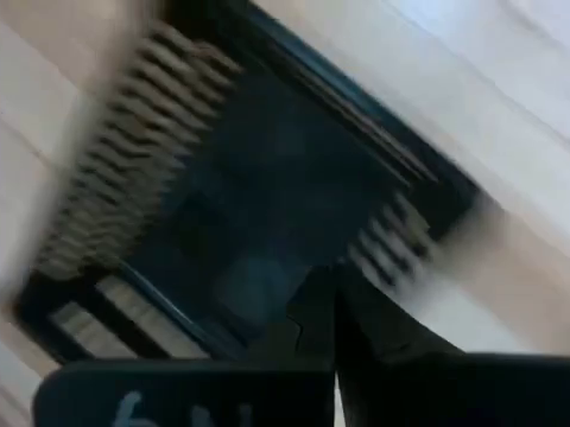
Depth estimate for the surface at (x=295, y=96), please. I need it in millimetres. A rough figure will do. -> 157
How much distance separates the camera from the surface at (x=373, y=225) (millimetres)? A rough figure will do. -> 160
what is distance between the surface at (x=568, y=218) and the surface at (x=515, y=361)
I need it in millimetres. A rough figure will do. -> 134
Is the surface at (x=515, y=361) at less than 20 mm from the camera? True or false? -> false
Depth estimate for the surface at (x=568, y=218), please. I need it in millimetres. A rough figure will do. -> 138
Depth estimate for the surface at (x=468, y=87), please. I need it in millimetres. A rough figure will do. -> 139
